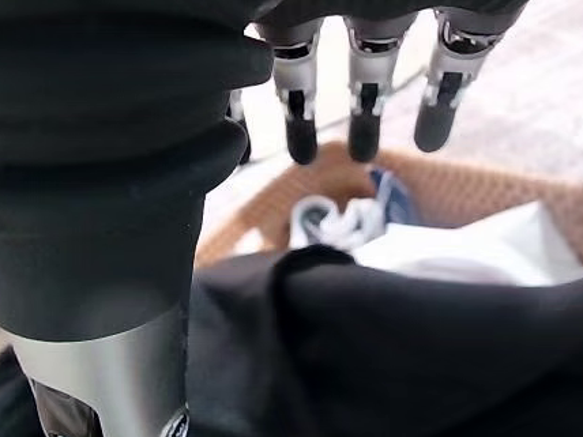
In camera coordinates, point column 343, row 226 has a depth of 31.4 centimetres.
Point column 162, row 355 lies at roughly 6.5 centimetres from the camera.
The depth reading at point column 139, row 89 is 4.7 centimetres.
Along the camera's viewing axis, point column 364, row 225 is 29.5 centimetres out.
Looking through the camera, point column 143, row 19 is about 4.5 centimetres away.
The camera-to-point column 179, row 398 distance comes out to 7.2 centimetres.
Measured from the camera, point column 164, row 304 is 6.2 centimetres away.
